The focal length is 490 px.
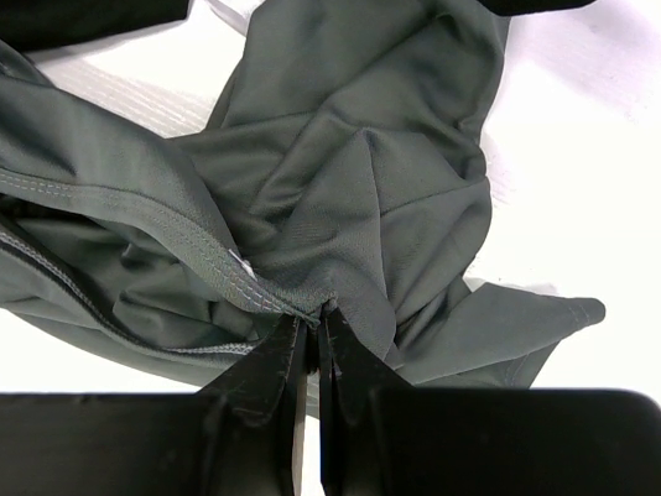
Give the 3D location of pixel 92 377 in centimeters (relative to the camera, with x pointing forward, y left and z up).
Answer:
(28.6, 14.3, -7.8)

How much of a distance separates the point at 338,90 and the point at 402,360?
0.14m

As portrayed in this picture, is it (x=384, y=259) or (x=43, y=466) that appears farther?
(x=384, y=259)

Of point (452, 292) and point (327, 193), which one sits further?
point (452, 292)

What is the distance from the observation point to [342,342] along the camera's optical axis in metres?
0.11

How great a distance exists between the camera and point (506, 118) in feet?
0.88

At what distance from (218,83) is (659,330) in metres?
0.28

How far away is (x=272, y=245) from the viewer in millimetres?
231

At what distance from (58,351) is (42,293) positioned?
0.06m

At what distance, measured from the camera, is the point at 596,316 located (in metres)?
0.25

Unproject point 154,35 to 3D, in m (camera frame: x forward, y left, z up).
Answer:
(0.262, 0.097, 0.117)

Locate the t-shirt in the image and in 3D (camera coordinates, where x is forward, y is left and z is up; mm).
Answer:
(343, 172), at (222, -6, 34)

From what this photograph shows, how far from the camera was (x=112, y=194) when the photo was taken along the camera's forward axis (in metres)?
0.18

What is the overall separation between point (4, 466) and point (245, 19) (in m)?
0.26

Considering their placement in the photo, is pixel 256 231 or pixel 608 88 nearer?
pixel 256 231

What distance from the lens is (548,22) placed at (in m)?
0.26

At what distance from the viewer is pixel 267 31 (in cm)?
23.4

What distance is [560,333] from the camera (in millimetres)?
246
